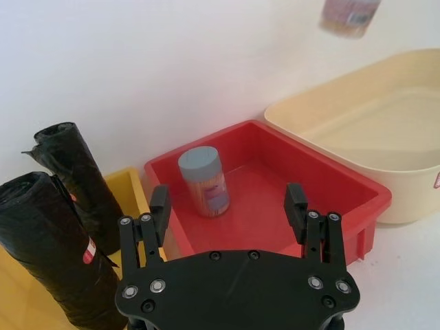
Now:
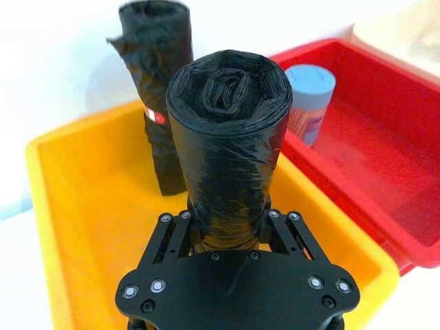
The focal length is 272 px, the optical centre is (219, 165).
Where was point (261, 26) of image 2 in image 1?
[171, 122]
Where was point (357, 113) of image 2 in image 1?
[277, 179]
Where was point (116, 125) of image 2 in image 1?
hidden
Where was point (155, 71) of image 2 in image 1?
[54, 167]
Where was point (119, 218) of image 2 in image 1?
hidden
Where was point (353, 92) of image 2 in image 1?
[270, 161]
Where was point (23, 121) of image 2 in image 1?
out of view
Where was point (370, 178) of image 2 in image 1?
[267, 237]
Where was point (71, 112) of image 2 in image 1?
hidden
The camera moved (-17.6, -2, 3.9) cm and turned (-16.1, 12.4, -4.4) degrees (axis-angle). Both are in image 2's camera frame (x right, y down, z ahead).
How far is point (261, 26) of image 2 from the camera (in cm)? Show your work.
In image 1: (171, 122)
Lens distortion: small
Without the rotation = (171, 122) rotated by (16.1, -12.4, 4.4) degrees = (106, 24)
Shift in x = 106 - 261 = -155 px
Pixels from centre = 106 - 219 = -113 px
Depth = (focal length * move right - pixels from centre * move ahead) / shift = (272 * (-17.6) - (-113) * 3.9) / (-155) = (-4787.2 - (-440.7)) / (-155) = -4346.5 / (-155) = 28.0 cm
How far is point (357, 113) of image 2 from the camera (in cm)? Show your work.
In image 1: (277, 179)
Lens distortion: small
Without the rotation = (277, 179) rotated by (16.1, -12.4, 4.4) degrees = (219, 104)
Shift in x = 219 - 357 = -138 px
Pixels from centre = 219 - 219 = 0 px
Depth = (focal length * move right - pixels from centre * move ahead) / shift = (272 * (-17.6) - 0 * 3.9) / (-138) = (-4787.2 - 0) / (-138) = -4787.2 / (-138) = 34.7 cm
